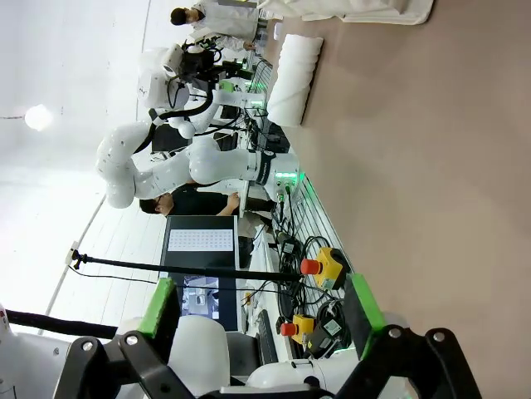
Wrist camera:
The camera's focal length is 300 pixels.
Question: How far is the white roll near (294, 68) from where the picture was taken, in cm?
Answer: I'd say 59.7 centimeters.

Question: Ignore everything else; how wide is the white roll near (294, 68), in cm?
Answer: 7.5 centimeters wide.

